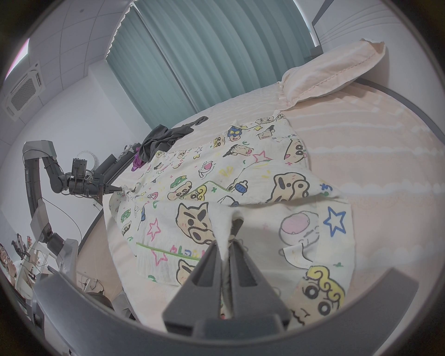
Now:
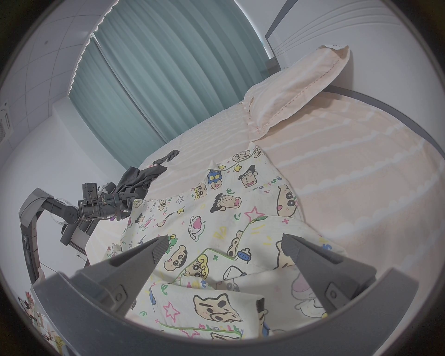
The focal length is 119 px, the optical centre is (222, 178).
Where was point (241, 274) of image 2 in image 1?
[233, 202]
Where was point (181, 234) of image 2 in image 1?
[191, 174]
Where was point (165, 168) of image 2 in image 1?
[192, 130]
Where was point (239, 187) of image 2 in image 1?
[255, 140]
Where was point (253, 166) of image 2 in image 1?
[272, 126]
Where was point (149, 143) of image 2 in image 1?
[180, 111]
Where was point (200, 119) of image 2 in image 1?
[235, 94]
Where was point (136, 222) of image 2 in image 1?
[155, 168]
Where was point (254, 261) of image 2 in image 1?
[249, 193]
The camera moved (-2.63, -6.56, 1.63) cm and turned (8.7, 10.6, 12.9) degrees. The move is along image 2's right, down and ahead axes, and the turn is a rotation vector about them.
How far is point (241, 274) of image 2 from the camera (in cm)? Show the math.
In image 1: (233, 202)
Lens distortion: too large to triangulate
Estimated depth ≈ 11.9 cm
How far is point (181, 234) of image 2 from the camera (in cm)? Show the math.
In image 1: (191, 174)
Lens distortion: too large to triangulate
Estimated depth ≈ 22.7 cm
